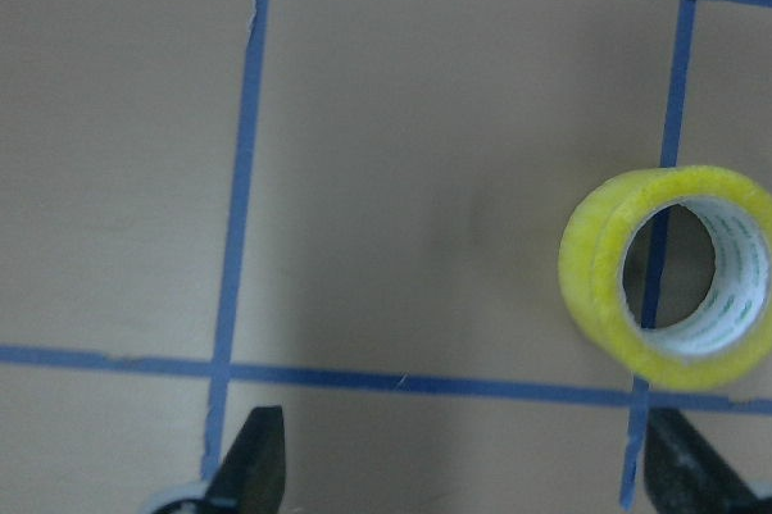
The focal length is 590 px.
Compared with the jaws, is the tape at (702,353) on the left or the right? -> right
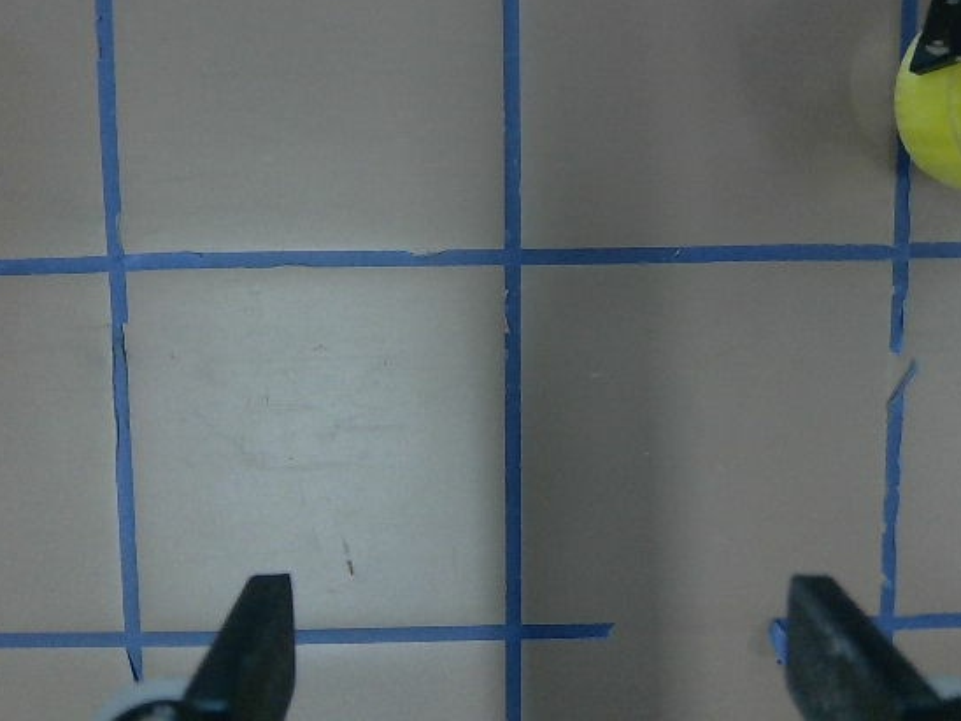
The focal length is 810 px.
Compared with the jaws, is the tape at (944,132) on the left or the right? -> right
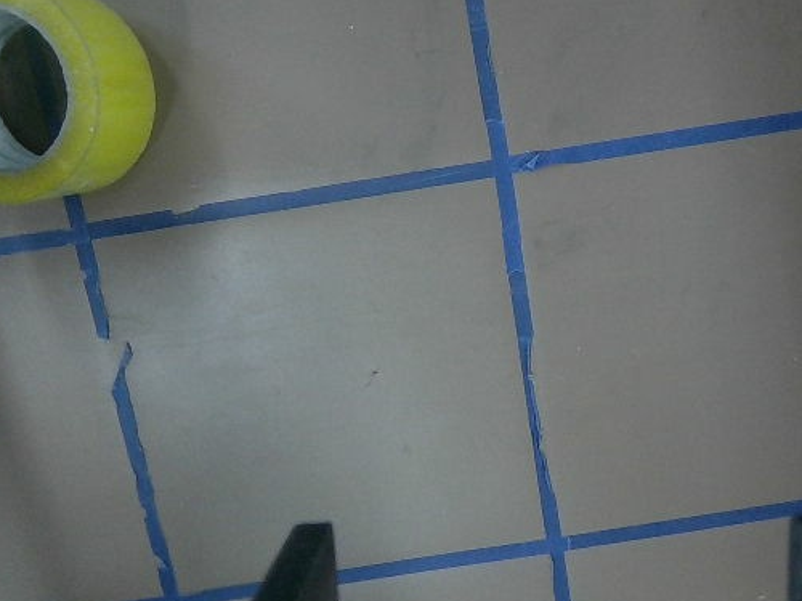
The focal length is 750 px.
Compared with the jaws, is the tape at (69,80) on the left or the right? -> left
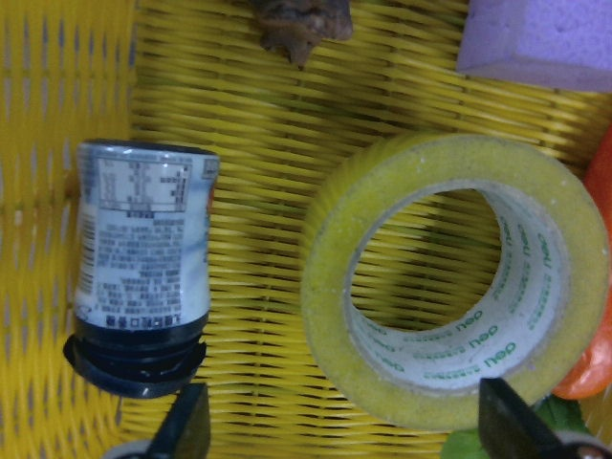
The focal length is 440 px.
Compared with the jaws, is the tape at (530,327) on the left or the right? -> right
